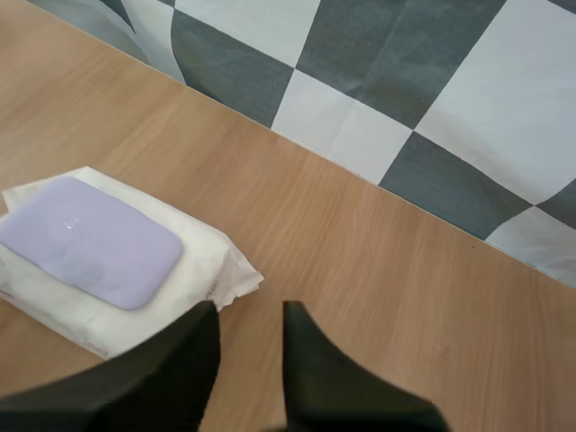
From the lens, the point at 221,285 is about 28.1 centimeters away.
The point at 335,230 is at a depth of 39.5 centimeters.
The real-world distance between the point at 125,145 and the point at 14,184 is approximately 10.8 centimeters.
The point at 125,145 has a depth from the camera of 38.0 centimeters.
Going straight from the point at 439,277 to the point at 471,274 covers 4.6 centimeters.
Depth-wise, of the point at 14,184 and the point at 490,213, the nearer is the point at 14,184.
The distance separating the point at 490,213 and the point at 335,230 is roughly 19.3 centimeters.
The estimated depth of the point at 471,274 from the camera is 41.3 centimeters.
